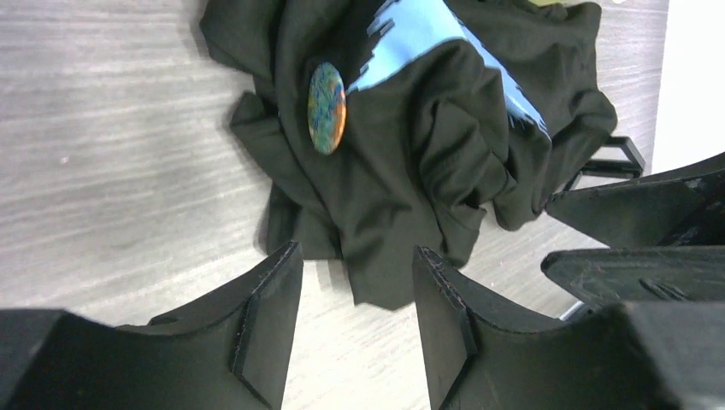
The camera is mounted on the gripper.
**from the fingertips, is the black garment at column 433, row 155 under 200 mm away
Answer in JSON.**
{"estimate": true}

